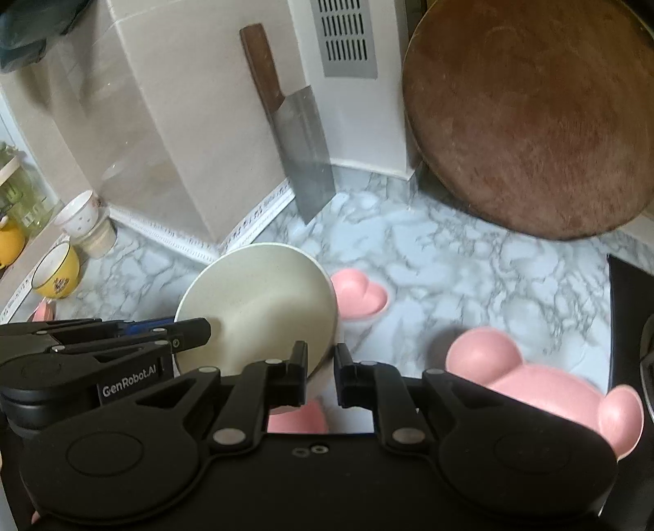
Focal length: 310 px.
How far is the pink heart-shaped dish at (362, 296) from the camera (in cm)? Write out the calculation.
Actual size ≈ 6.3 cm
Opposite edges: (355, 268), (367, 318)
Size in the image = √((367 − 355)² + (318 − 268)²) = 51 px
Depth = focal length × actual size / size in the image = 310 × 6.3 / 51 = 38.3 cm
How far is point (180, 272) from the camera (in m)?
0.454
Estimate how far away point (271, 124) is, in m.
0.351
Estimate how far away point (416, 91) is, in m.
0.299
